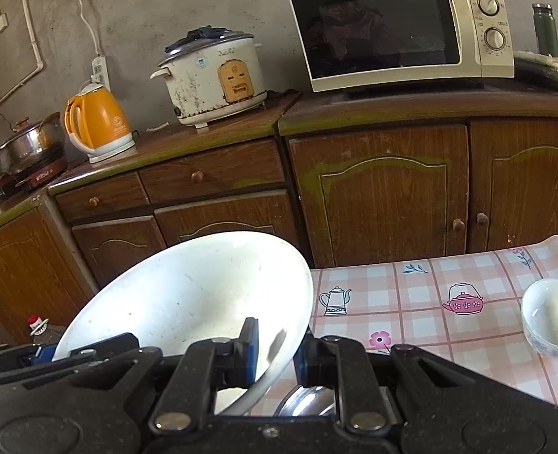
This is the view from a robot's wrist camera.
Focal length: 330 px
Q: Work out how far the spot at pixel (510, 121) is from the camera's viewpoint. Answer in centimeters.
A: 52.0 cm or so.
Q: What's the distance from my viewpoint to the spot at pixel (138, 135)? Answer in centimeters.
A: Roughly 112.0 cm.
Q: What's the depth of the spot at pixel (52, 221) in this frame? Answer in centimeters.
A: Around 90.7 cm.
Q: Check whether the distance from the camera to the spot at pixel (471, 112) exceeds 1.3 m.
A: no
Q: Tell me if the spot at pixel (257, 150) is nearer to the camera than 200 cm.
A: yes
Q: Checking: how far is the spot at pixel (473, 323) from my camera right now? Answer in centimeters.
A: The depth is 41.2 cm.
